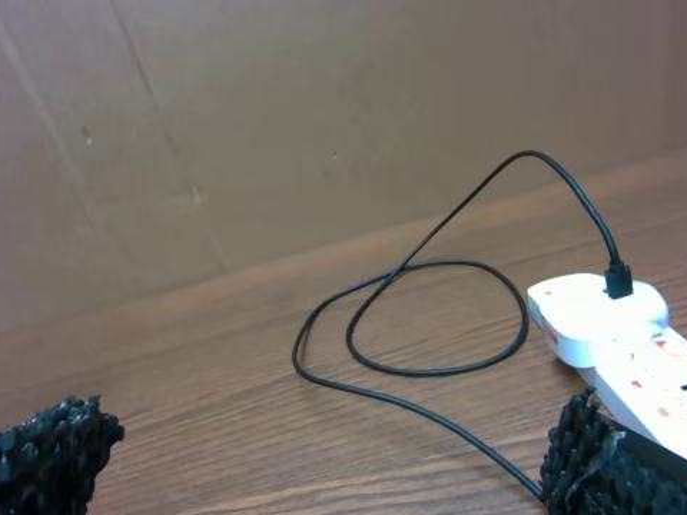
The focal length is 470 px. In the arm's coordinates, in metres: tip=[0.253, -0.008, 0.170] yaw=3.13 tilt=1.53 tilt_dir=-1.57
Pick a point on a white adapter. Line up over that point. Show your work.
White adapter: pixel (671, 395)
Where the gripper would land: below the image
Offset right in the image ≈ 0.150 m
Offset up in the image ≈ 0.124 m
Image right, in the arm's axes = (cos(yaw), sin(yaw)) = (cos(3.13), sin(3.13)) = (-1.000, 0.012)
Image up, in the arm's axes = (-sin(yaw), cos(yaw)) = (-0.012, -1.000)
Move = offset right · image right + offset up · image up = 0.150 · (-1.000, 0.012) + 0.124 · (-0.012, -1.000) = (-0.151, -0.122) m
Target = tip + move = (0.253, -0.008) + (-0.151, -0.122) = (0.102, -0.130) m
Length of the move = √((-0.151)² + (-0.122)²) = 0.194 m
Lined up before the move (within 0.02 m)? 0.194 ≥ 0.02, so no
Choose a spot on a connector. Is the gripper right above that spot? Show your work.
Connector: pixel (617, 273)
Where the gripper would land: below the image
Offset right in the image ≈ 0.154 m
Offset up in the image ≈ 0.187 m
Image right, in the arm's axes = (cos(yaw), sin(yaw)) = (cos(3.13), sin(3.13)) = (-1.000, 0.012)
Image up, in the arm's axes = (-sin(yaw), cos(yaw)) = (-0.012, -1.000)
Move = offset right · image right + offset up · image up = 0.154 · (-1.000, 0.012) + 0.187 · (-0.012, -1.000) = (-0.156, -0.185) m
Target = tip + move = (0.253, -0.008) + (-0.156, -0.185) = (0.097, -0.193) m
Length of the move = √((-0.156)² + (-0.185)²) = 0.242 m
Lined up (within 0.02 m)? 0.242 ≥ 0.02, so no
